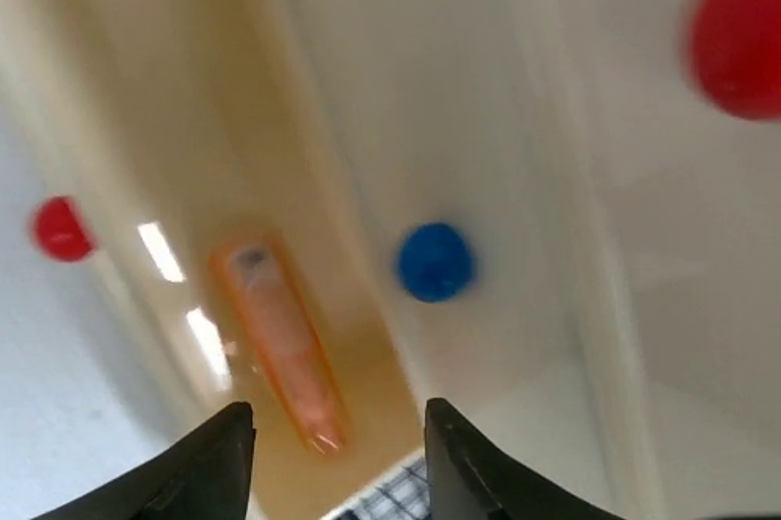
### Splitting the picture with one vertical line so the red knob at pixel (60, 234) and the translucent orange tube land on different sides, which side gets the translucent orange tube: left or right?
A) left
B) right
B)

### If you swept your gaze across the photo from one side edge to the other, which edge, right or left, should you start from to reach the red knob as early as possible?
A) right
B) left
B)

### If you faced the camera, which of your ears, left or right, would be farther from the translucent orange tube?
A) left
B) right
A)

